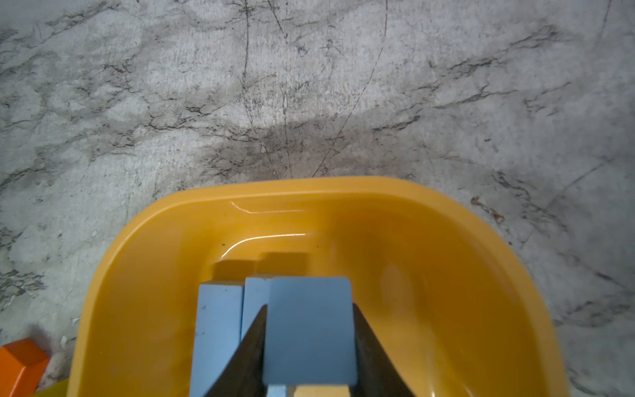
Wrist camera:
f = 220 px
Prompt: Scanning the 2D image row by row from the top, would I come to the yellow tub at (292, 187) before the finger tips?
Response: Yes.

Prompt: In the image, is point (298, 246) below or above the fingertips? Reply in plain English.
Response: In the image, point (298, 246) is above the fingertips.

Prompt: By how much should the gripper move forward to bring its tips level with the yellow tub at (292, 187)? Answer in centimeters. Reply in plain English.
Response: 1.2cm forward.

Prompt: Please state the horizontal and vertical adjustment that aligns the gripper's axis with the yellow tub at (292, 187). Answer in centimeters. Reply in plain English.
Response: Shift it 0.7cm to the left and 5.2cm up.

